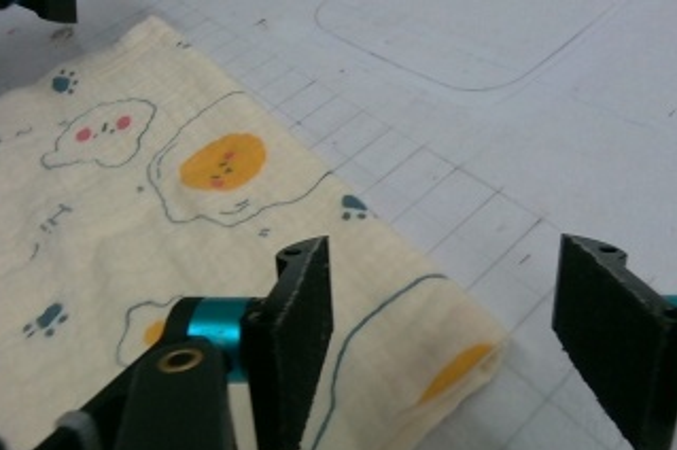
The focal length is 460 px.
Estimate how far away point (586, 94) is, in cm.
18.9
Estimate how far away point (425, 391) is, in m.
0.128
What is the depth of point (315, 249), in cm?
9.7
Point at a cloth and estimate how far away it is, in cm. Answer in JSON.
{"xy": [136, 187], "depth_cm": 20.6}
